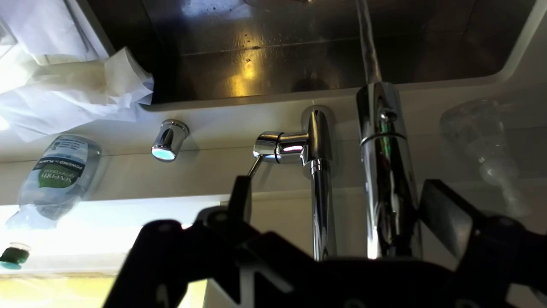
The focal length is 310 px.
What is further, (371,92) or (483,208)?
(483,208)

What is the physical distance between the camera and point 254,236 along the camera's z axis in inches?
3.91

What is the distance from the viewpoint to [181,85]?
560 mm

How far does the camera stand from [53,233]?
1.599 ft

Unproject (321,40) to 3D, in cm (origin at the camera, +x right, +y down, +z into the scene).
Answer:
(8.5, -21.7, 59.3)

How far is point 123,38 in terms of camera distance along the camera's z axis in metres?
0.480

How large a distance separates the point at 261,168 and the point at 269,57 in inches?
8.41

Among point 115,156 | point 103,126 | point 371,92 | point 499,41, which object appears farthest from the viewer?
point 115,156

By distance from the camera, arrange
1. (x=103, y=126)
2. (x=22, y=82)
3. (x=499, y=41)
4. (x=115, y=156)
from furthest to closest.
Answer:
(x=115, y=156)
(x=103, y=126)
(x=499, y=41)
(x=22, y=82)

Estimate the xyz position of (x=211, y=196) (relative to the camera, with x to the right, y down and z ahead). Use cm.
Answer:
(-10.6, 6.8, 51.7)

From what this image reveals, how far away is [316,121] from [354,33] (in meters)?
0.217

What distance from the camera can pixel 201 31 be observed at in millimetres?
585

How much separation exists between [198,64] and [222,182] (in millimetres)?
237

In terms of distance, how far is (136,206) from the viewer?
0.546 metres

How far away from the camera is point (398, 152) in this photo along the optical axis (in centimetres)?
18.0

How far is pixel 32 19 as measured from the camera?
38.8 centimetres

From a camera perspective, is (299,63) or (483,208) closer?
(483,208)

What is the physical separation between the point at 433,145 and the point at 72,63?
0.567 meters

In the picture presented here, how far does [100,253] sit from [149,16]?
20.87 inches

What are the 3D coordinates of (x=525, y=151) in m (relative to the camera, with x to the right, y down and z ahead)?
(0.399, -0.005, 0.502)

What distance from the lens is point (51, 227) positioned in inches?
19.02

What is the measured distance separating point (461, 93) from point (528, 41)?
0.099 m

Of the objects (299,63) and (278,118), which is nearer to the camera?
(278,118)
